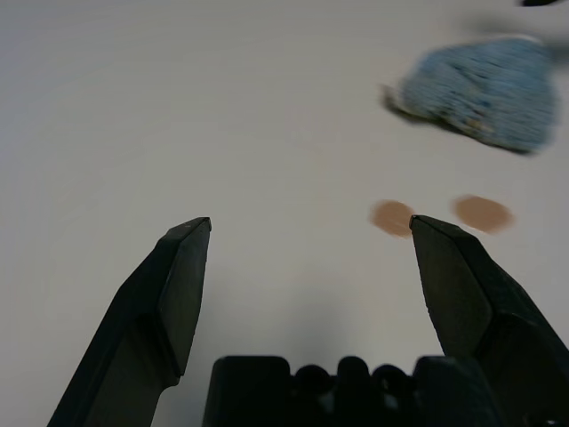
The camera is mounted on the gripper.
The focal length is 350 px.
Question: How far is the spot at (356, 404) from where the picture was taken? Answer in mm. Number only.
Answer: 56

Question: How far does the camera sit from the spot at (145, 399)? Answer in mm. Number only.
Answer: 77

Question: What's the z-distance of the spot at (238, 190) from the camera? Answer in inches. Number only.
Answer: 10.4

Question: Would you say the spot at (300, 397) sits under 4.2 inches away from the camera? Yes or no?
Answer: Yes.

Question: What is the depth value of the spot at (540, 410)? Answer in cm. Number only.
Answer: 6.6

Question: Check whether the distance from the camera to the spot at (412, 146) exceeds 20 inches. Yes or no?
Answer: No.

